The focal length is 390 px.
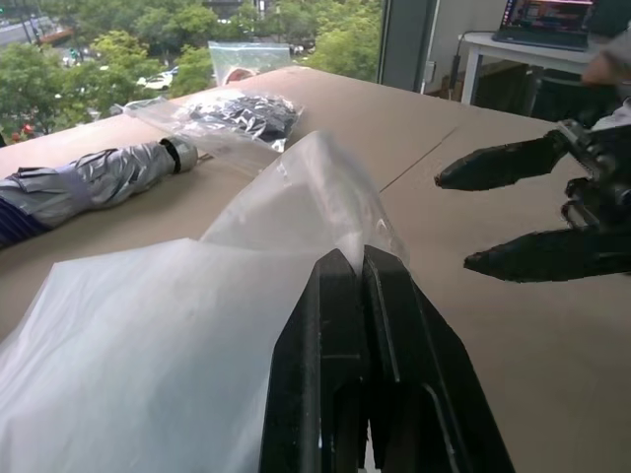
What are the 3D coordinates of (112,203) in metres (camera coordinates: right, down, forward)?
(-0.190, -0.031, 0.361)

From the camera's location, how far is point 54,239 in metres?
0.324

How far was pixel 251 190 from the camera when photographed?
13.7 cm

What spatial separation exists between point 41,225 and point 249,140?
0.230 m

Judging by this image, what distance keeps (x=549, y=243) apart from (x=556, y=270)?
1.2cm

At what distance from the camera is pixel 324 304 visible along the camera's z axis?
0.070 m

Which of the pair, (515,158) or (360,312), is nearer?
(360,312)

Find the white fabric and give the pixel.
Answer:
(176,334)

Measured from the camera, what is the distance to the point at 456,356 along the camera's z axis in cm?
6.3

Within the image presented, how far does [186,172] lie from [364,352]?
16.12 inches

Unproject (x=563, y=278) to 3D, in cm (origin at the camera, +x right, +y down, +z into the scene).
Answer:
(10.7, 1.8, 16.7)

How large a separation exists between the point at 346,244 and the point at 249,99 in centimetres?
49.2

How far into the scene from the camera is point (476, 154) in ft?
0.715

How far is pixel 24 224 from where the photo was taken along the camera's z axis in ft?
1.042

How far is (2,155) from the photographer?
1.473 feet

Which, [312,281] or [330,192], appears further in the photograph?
[330,192]

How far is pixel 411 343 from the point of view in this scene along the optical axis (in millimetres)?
63

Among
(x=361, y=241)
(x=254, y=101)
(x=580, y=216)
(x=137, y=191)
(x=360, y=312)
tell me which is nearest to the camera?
(x=360, y=312)
